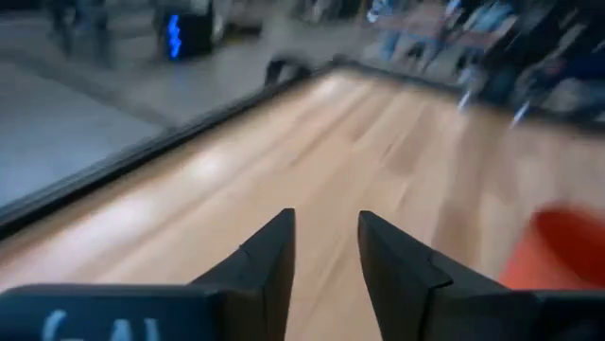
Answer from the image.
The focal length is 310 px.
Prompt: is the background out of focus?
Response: Yes, it's blurry

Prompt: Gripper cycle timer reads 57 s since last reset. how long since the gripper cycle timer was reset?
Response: It has been 57 s since the last reset.

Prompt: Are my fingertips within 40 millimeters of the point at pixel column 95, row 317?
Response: No.

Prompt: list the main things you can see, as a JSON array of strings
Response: ["black gripper fingers", "wooden tabletop with dark edge", "red-orange object", "grey floor", "dark object with blue light"]

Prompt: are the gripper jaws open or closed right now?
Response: Slightly open

